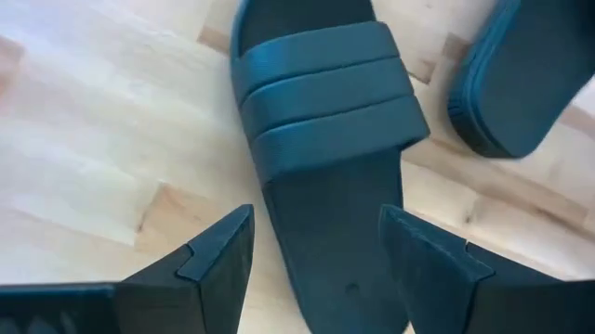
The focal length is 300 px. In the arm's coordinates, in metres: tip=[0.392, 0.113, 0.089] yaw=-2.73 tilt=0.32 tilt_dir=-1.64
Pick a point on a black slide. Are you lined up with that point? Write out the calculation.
Black slide: at (333, 121)
Where the gripper would land: (295, 189)
Offset right in the picture ~ 0.019 m
Offset up in the picture ~ 0.039 m
Picture right, in the arm's axes = (cos(yaw), sin(yaw)) = (cos(-2.73), sin(-2.73)) = (-0.916, -0.400)
Picture up, in the arm's axes = (-sin(yaw), cos(yaw)) = (0.400, -0.916)
Move = offset right * picture right + offset up * picture up = 0.019 * (-0.916, -0.400) + 0.039 * (0.400, -0.916) = (-0.002, -0.043) m
Target = tip + move = (0.392, 0.113) + (-0.002, -0.043) = (0.390, 0.070) m
Distance to move = sqrt((-0.002)**2 + (-0.043)**2) = 0.043 m
Lined up (within 0.02 m)? 0.043 >= 0.02, so no
